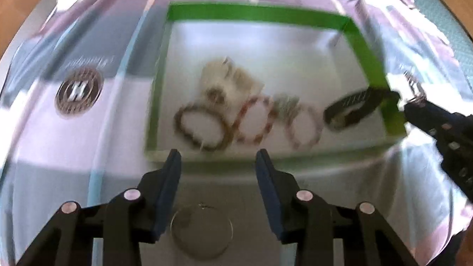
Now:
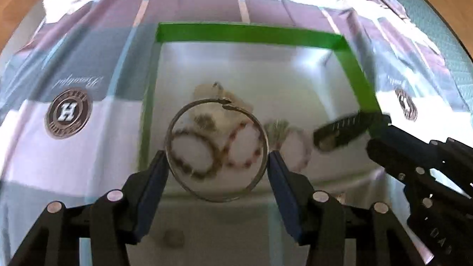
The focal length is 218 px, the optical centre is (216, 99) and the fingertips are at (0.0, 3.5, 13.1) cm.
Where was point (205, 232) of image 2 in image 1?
[213, 209]
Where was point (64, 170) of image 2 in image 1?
[71, 147]
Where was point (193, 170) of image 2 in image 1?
[203, 144]
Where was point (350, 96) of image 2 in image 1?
[360, 75]
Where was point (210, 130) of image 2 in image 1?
[221, 104]
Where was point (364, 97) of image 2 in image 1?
[373, 74]
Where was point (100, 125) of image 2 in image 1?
[110, 103]
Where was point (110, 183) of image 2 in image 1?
[118, 160]
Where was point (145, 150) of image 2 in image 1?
[155, 125]
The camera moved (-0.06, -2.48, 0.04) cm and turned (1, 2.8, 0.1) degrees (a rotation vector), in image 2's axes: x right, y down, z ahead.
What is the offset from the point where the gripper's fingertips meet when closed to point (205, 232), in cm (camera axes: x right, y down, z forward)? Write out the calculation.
Match in image 1: (213, 209)
Lens distortion: too large to triangulate
Estimated depth ~ 19.5 cm
Right of the camera ~ -1.2 cm
Down from the camera ~ 13.8 cm
Offset = (right, down, depth) - fingertips = (-1.2, 13.8, 19.5) - (0.0, 3.5, 13.1) = (-1.2, 10.3, 6.4) cm
Between the fingers? no
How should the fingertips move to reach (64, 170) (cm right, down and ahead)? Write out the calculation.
Match in image 1: (71, 147)
Lens distortion: too large to triangulate
Estimated depth ~ 21.0 cm
Right of the camera ~ -18.9 cm
Down from the camera ~ 8.8 cm
Offset = (right, down, depth) - fingertips = (-18.9, 8.8, 21.0) - (0.0, 3.5, 13.1) = (-18.9, 5.3, 7.9) cm
Between the fingers? no
